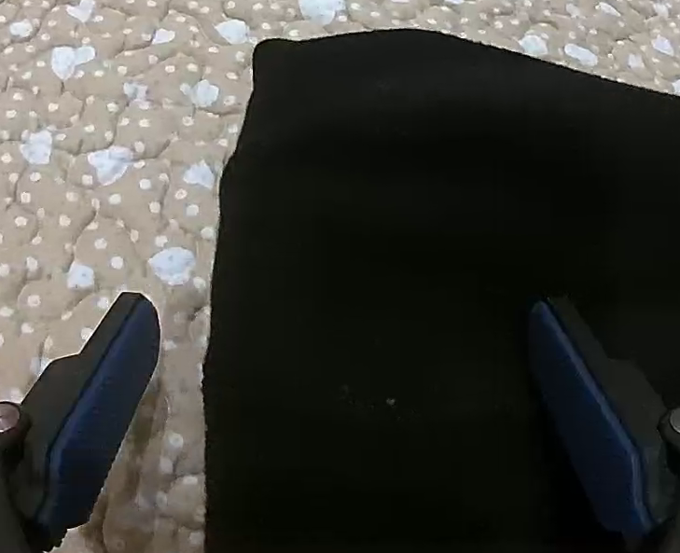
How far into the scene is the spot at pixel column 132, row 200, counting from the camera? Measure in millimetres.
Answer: 154 millimetres
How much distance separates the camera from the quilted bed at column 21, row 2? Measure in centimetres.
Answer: 17.9 centimetres
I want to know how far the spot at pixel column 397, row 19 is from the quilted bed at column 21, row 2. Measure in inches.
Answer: 5.8 inches
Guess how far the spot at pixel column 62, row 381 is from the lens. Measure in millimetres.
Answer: 88 millimetres
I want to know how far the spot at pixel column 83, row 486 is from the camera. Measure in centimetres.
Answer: 8.0 centimetres
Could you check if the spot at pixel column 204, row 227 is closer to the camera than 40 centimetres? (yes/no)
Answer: Yes
